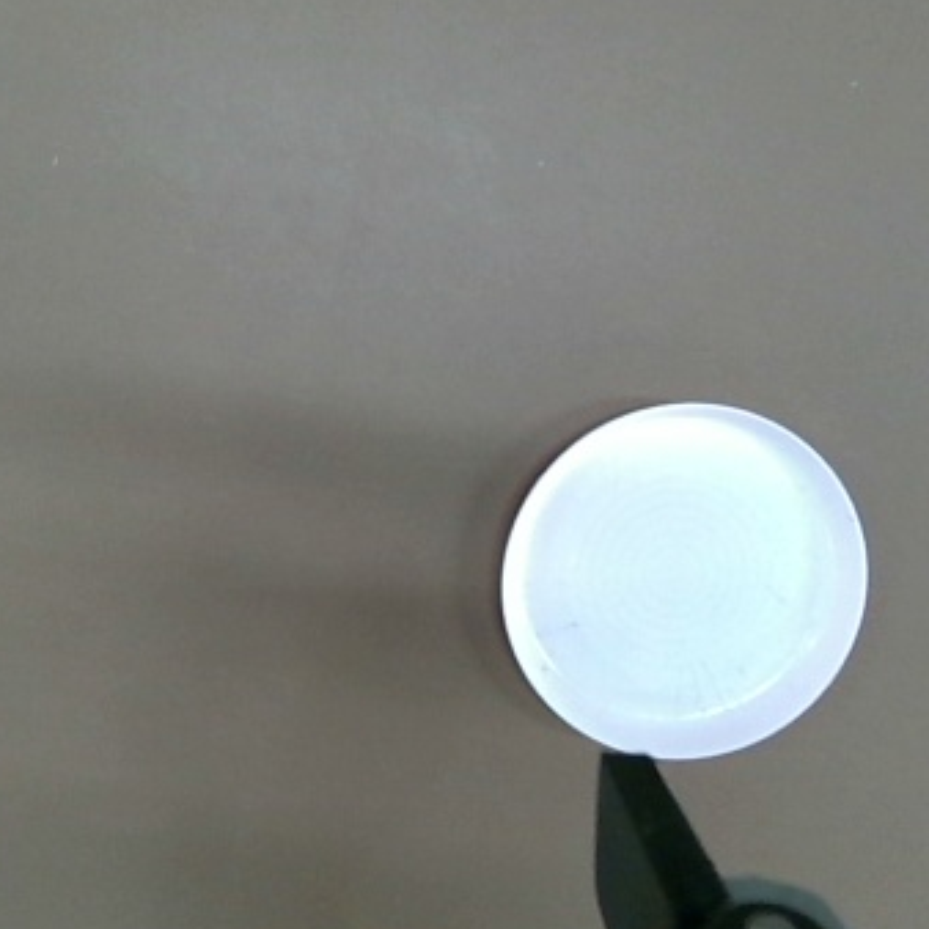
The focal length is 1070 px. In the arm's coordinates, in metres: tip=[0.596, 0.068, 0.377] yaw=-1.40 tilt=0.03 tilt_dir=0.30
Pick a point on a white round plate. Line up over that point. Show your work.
White round plate: pixel (685, 581)
Spot straight below the gripper: (342, 445)
Offset right in the image ~ 0.176 m
Offset up in the image ~ -0.072 m
Image right, in the arm's axes = (cos(yaw), sin(yaw)) = (cos(-1.40), sin(-1.40)) = (0.170, -0.985)
Image up, in the arm's axes = (-sin(yaw), cos(yaw)) = (0.985, 0.170)
Move = offset right * image right + offset up * image up = 0.176 * (0.170, -0.985) + (-0.072) * (0.985, 0.170) = (-0.041, -0.186) m
Target = tip + move = (0.596, 0.068) + (-0.041, -0.186) = (0.555, -0.118) m
Distance to move = sqrt((-0.041)**2 + (-0.186)**2) = 0.190 m
Already lined up (within 0.02 m)? 0.190 >= 0.02, so no
